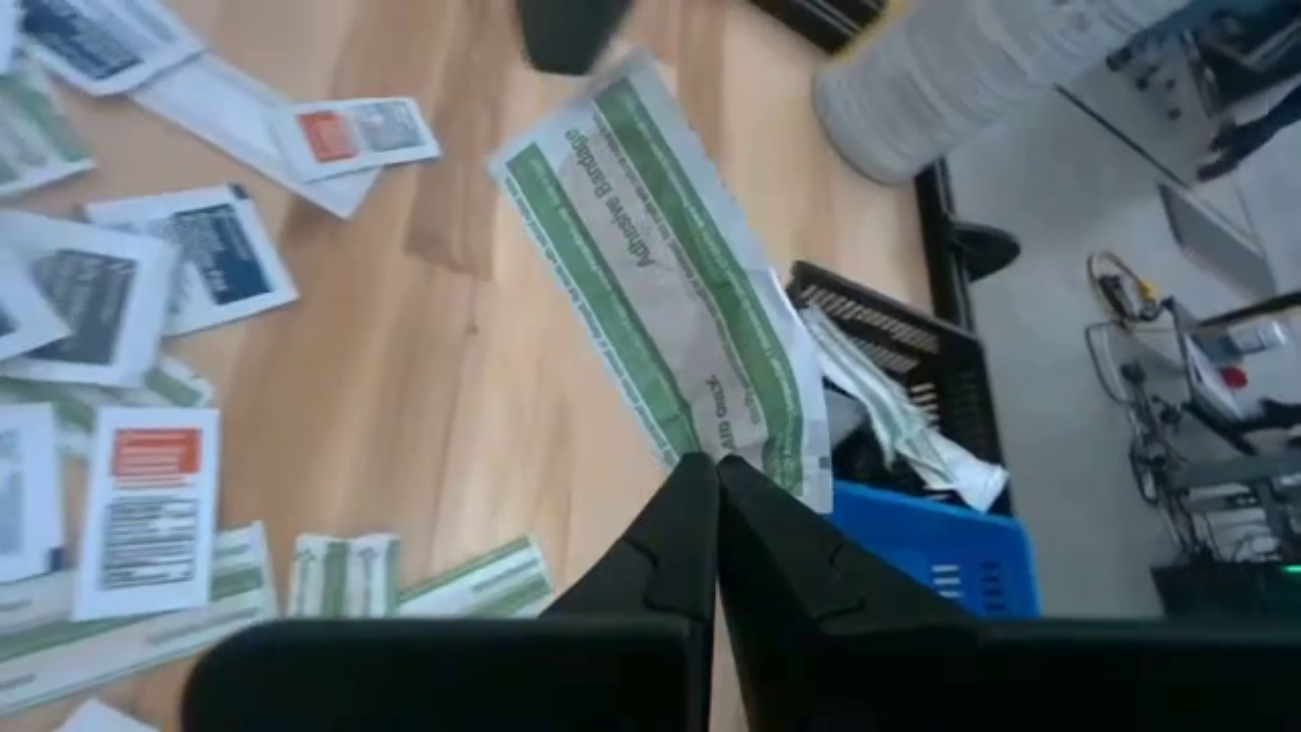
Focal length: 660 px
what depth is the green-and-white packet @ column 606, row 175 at Maybe 11.4 cm.
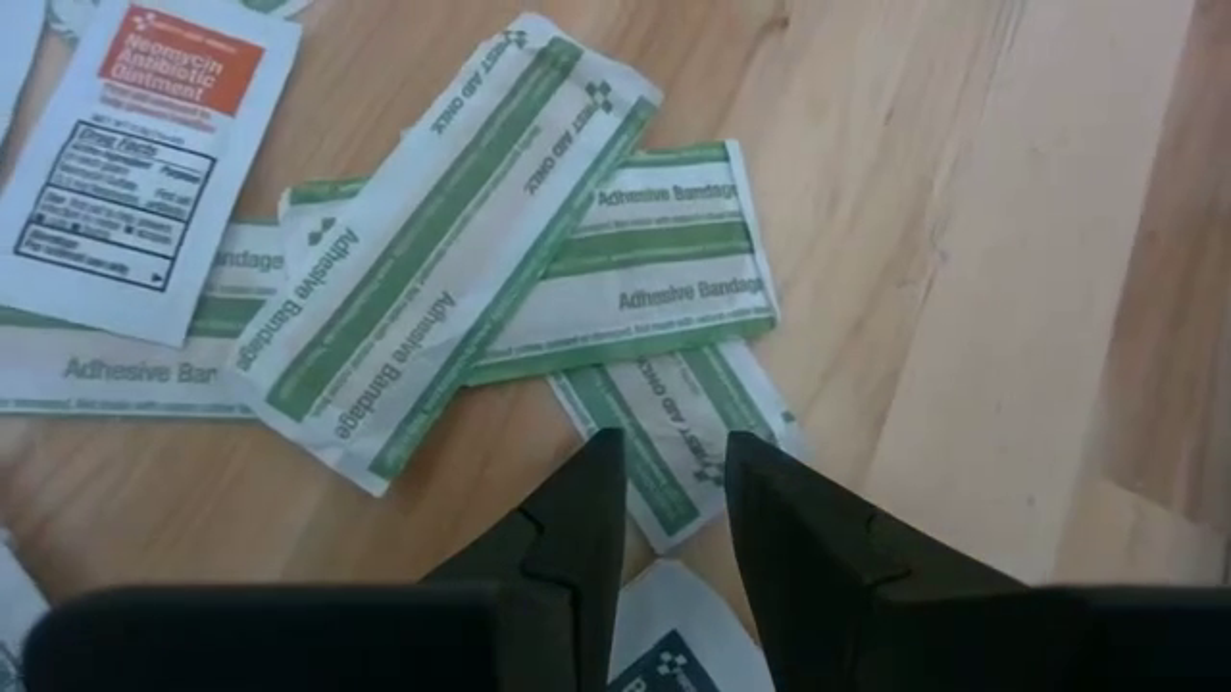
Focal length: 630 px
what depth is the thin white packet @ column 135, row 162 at Maybe 10.4 cm.
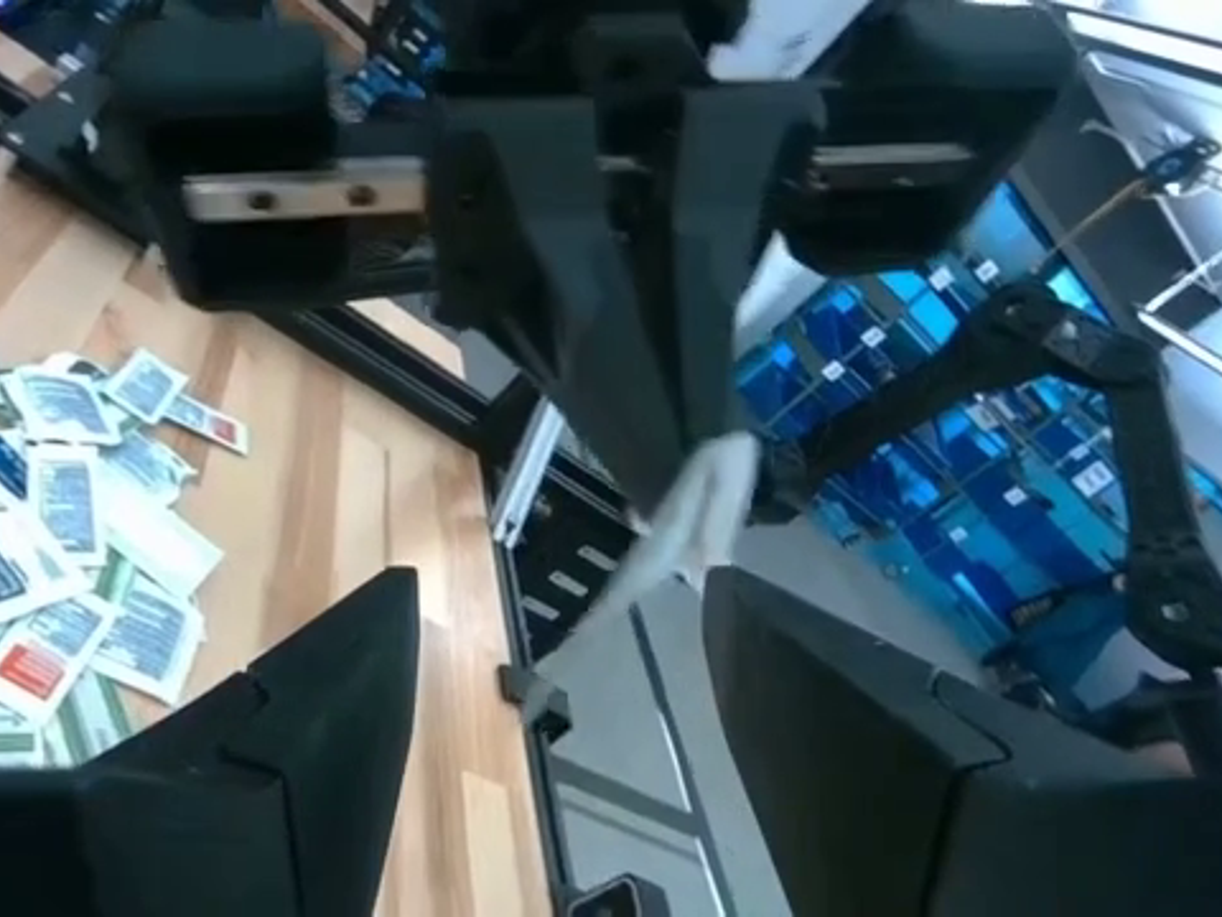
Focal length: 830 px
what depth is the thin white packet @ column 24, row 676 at Maybe 31.5 cm.
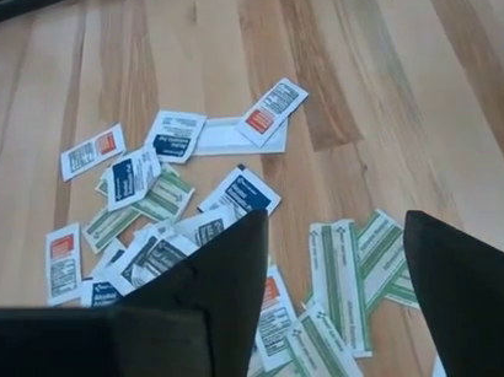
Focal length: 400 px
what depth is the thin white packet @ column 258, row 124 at Maybe 33.8 cm.
